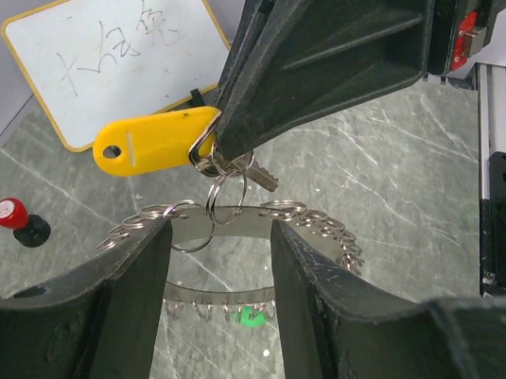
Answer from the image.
Input: Determine whether a 2 centimetres forward translation of the gripper moves the fingertips beyond the point level with the yellow key.
(A) Yes
(B) No
Output: A
Input: right or left: where does the red-capped knob have to go to get to the yellow key?
(A) right
(B) left
Output: A
Input: Would a 8 centimetres advance of the gripper leave its fingertips short of the spot where they're even with the red-capped knob?
(A) No
(B) Yes
Output: B
